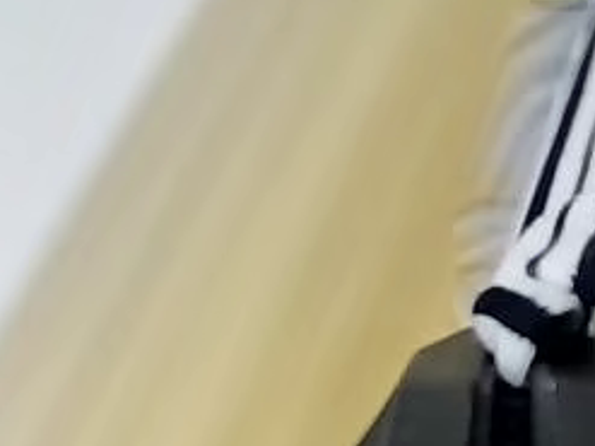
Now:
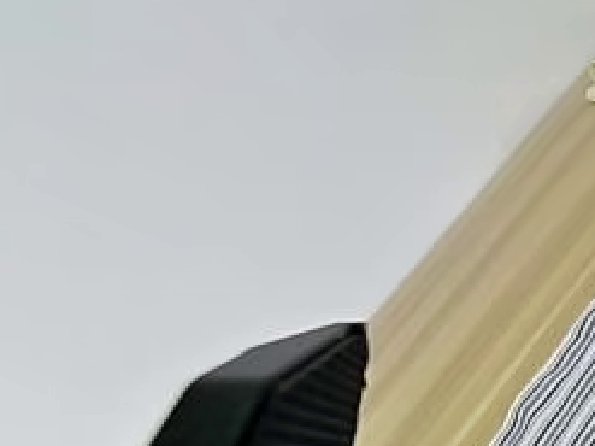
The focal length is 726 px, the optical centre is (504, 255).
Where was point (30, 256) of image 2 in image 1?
out of view
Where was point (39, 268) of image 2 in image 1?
out of view
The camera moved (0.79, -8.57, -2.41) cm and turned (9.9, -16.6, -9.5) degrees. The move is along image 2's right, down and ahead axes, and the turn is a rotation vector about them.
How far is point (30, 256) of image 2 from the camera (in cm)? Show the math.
Match in image 1: out of view, so can't triangulate
Depth ≈ 63.7 cm
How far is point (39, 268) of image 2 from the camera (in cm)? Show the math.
Match in image 1: out of view, so can't triangulate
Depth ≈ 64.1 cm
